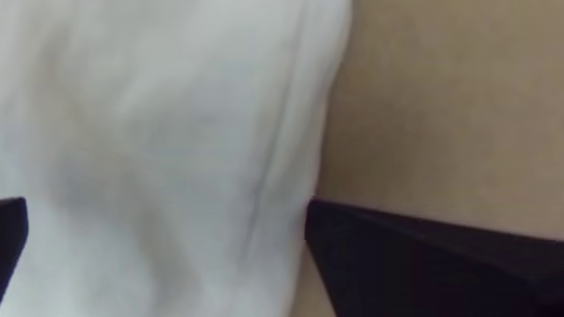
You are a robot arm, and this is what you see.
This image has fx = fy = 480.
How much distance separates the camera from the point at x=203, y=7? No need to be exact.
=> I'd estimate 12 cm.
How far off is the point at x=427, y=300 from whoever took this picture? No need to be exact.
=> Maybe 7 cm.
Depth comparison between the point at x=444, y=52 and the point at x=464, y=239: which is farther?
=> Probably the point at x=444, y=52.
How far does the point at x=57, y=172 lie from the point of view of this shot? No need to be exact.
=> Estimated at 12 cm.
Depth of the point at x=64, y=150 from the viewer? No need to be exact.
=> The point at x=64, y=150 sits about 12 cm away.
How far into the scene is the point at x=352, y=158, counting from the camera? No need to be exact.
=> Around 14 cm.
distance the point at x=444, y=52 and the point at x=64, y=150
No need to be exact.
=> About 11 cm apart.
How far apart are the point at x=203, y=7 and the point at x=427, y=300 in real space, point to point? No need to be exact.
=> Somewhere around 9 cm.
